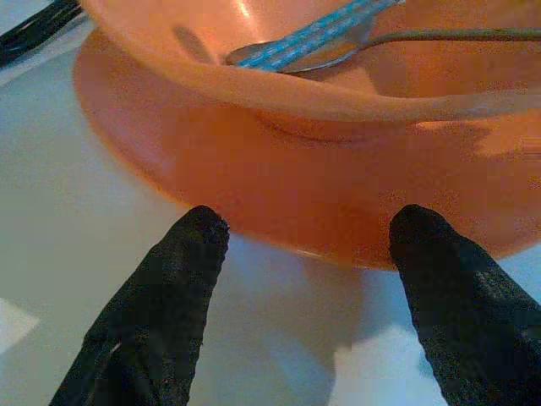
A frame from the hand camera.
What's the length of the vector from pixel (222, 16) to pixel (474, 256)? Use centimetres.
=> approx. 13.8 cm
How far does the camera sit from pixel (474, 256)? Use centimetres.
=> approx. 7.1 cm
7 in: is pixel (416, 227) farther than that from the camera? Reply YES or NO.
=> NO
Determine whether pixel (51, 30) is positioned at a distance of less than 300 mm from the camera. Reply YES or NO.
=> YES
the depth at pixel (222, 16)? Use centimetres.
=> approx. 14.9 cm
